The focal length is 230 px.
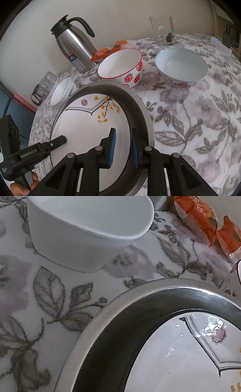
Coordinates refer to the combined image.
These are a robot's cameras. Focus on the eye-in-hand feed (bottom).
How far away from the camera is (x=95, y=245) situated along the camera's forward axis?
0.552 feet

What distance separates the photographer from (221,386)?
159 millimetres

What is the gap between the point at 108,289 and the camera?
210 mm

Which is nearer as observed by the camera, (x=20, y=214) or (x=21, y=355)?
(x=21, y=355)

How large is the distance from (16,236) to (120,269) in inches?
4.35

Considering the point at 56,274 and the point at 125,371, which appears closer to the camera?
the point at 125,371

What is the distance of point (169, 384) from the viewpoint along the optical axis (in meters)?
0.14

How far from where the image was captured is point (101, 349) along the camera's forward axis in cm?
10.9

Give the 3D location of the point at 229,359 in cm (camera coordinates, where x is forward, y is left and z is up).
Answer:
(16.8, -9.2, -5.1)

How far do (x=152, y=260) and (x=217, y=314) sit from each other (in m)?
0.12

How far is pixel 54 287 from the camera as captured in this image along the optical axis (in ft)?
0.61

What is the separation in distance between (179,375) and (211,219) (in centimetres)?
27.9

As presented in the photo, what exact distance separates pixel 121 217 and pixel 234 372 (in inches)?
7.32

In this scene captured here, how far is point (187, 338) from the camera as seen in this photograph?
0.15 metres

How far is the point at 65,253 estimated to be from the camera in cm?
18.5

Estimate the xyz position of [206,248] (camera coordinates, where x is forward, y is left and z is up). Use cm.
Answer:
(33.6, -13.2, 7.7)

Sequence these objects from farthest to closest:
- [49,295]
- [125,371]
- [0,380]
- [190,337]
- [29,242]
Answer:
[29,242], [49,295], [190,337], [0,380], [125,371]

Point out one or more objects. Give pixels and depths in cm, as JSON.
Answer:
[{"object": "small white bowl", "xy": [87, 212], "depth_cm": 24.9}, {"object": "steel basin", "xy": [90, 373], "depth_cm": 10.1}]
